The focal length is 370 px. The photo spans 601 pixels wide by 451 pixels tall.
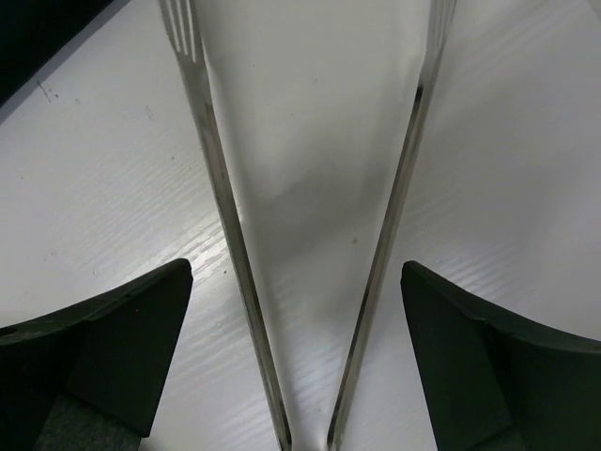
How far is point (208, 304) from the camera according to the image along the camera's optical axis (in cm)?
19.5

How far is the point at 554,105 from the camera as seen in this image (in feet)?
0.575

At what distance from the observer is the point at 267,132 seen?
7.23 inches

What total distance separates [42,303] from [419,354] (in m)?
0.198

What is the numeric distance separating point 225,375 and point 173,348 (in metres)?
0.076

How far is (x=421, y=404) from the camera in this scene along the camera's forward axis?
193 mm

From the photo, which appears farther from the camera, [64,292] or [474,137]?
[64,292]

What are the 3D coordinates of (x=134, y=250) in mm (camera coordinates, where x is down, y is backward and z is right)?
(15, -194, -92)

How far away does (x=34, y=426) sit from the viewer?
6.9 centimetres

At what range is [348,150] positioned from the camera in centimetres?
18.3

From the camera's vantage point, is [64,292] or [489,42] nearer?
[489,42]

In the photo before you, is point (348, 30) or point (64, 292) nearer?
point (348, 30)

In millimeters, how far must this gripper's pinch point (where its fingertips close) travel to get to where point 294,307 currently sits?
51

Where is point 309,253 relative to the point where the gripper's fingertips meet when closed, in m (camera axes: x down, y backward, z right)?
(-0.004, -0.040, 0.006)

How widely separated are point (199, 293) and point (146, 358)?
8.5cm

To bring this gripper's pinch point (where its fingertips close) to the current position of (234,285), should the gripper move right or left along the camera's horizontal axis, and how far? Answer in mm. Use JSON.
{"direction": "left", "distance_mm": 33}

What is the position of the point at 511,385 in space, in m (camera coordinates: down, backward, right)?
(0.031, -0.069, 0.039)

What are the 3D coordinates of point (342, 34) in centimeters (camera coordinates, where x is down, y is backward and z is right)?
(-9.1, -17.6, 1.6)

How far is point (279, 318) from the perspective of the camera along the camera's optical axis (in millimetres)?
194

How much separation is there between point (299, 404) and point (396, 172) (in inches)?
5.26

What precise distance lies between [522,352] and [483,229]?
129mm

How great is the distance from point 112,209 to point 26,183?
48 millimetres

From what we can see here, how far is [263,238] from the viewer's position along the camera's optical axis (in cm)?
19.0

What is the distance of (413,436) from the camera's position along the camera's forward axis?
198mm

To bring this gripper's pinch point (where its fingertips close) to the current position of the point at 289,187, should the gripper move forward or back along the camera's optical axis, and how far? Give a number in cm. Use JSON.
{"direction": "forward", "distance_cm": 3.7}
